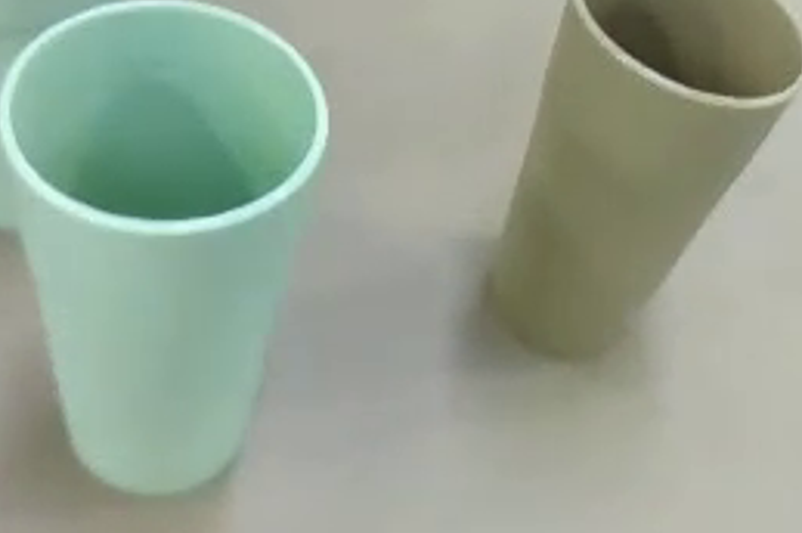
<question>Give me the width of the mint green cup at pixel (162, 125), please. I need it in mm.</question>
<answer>roughly 74 mm</answer>
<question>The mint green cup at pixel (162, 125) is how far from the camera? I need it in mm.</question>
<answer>roughly 345 mm</answer>
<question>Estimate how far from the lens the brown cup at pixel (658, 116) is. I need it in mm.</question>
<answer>roughly 346 mm</answer>
